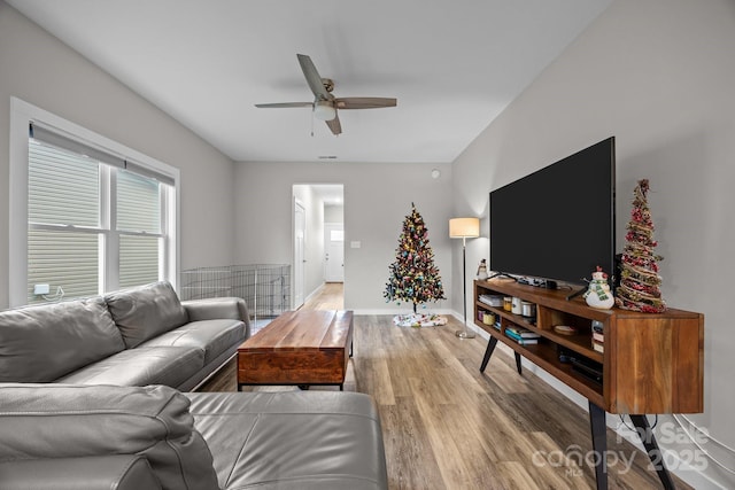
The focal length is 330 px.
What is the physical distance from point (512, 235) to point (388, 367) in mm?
1637

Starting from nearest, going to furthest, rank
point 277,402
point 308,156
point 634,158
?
point 277,402 < point 634,158 < point 308,156

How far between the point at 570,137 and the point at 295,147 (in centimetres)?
355

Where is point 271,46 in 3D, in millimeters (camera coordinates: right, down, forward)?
(-712, -1474, 2434)

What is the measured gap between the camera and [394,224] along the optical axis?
5621 millimetres

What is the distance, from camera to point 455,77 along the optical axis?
113 inches

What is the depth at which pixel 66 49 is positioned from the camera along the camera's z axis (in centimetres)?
242

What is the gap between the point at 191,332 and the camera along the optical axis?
2660 mm

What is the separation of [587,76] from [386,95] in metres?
1.66

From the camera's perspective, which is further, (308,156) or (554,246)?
(308,156)

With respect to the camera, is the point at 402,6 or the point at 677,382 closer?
the point at 677,382

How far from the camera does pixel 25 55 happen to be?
2.14 m

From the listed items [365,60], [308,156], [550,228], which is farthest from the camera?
[308,156]

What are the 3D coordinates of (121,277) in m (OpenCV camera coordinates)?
(-2.31, 0.30, 3.08)

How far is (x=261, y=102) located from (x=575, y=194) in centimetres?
295

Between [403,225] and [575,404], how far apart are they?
11.0 feet

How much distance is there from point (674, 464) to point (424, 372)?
167 centimetres

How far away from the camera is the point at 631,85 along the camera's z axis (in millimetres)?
1899

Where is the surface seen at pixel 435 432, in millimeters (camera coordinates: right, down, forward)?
(420, 1149, 2014)

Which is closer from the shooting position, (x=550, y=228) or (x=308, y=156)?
(x=550, y=228)

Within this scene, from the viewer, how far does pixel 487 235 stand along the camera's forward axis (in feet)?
13.2

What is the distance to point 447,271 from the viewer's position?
5598 millimetres

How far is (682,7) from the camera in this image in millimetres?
1597
